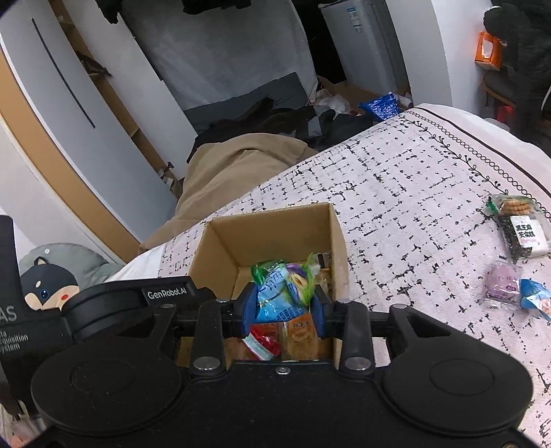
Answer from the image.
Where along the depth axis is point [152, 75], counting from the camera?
around 1.27 meters
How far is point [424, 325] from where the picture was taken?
around 0.07 meters
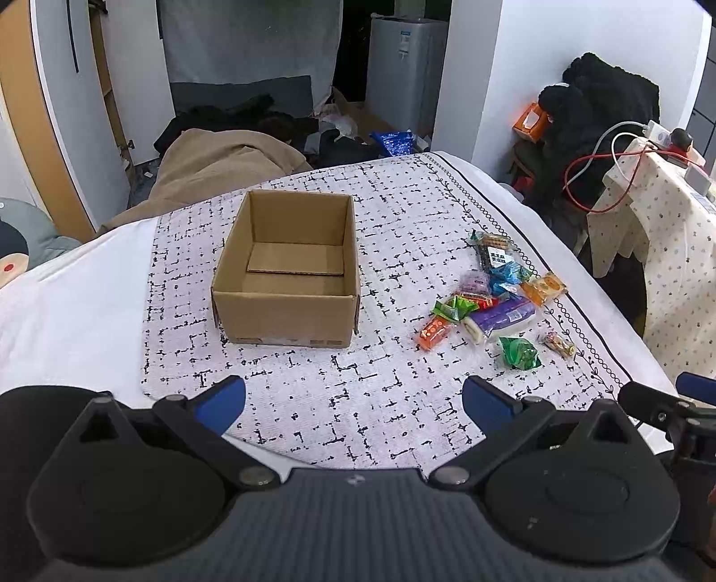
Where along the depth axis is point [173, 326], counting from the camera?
around 0.40 meters
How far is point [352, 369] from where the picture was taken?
around 0.38 meters
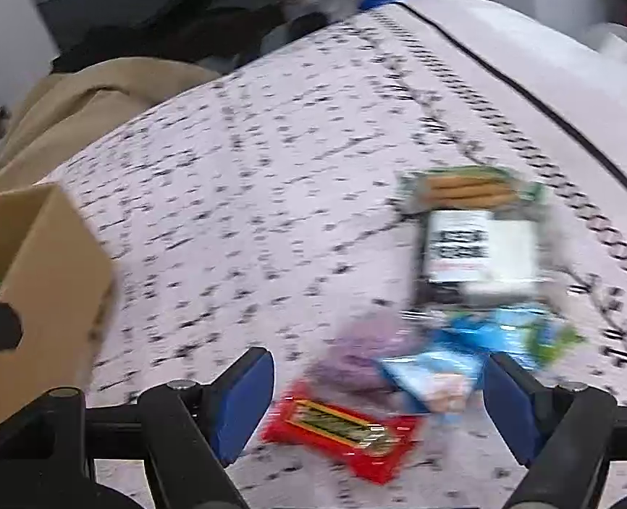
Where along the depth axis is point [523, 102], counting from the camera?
around 0.34 meters
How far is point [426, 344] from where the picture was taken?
around 0.22 meters
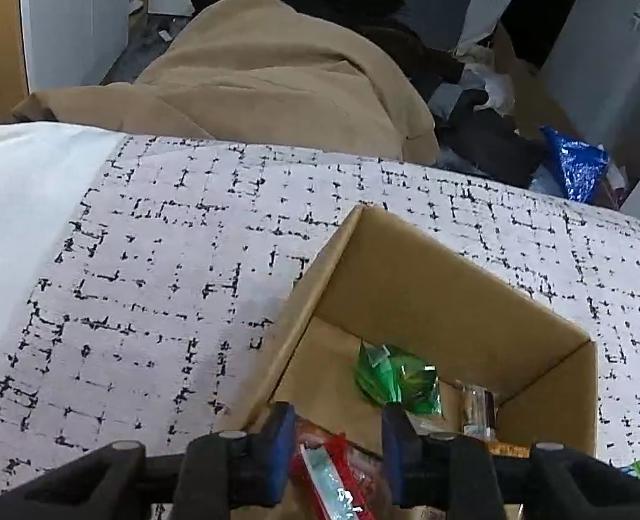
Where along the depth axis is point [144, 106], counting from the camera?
around 0.54 meters
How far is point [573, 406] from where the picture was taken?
around 0.22 meters
